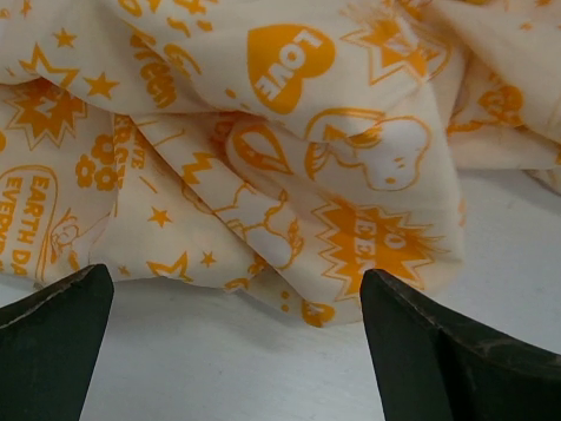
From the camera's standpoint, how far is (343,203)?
19.7 centimetres

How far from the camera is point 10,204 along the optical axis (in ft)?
0.751

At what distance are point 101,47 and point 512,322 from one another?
257 mm

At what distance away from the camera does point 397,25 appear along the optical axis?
167 millimetres

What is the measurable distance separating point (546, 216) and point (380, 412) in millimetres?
156

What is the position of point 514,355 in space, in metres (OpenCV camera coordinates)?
(0.040, 0.025, 0.080)

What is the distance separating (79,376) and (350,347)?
16.7cm

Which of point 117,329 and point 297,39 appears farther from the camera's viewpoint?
point 117,329

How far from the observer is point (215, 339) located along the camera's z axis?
0.246m

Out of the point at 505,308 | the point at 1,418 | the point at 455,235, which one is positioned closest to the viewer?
the point at 1,418

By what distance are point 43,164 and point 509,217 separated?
0.270m

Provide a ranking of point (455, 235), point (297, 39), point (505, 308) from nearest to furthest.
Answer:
point (297, 39)
point (455, 235)
point (505, 308)

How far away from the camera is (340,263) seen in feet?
0.660

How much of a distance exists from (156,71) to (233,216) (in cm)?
6.5

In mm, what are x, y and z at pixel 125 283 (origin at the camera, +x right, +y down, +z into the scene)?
(-84, 40, 245)

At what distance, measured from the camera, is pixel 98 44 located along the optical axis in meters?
0.159

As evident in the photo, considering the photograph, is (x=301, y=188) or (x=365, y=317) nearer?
(x=365, y=317)

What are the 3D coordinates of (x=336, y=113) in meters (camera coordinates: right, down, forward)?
(0.016, -0.028, 0.139)

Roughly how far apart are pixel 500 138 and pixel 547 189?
57mm

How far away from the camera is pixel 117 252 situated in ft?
0.592

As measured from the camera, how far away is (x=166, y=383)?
0.779 ft

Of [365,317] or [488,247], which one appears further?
[488,247]

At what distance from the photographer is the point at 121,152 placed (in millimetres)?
197
